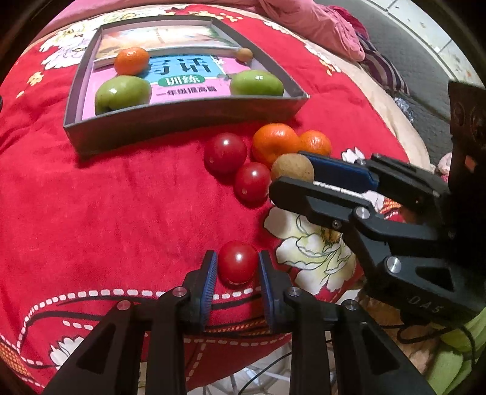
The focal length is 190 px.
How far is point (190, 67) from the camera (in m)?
0.168
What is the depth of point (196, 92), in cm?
15.6
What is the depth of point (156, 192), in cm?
11.6
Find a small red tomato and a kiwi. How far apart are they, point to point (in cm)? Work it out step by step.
Small red tomato: pixel (237, 263), depth ≈ 11.0 cm
Kiwi: pixel (292, 167), depth ≈ 9.7 cm
Gap across the image ≈ 6.3 cm
Depth gap = 11.0 − 9.7 = 1.3 cm
Total distance = √(gap across the image² + depth gap²) = √(6.3² + 1.3²) = 6.4 cm
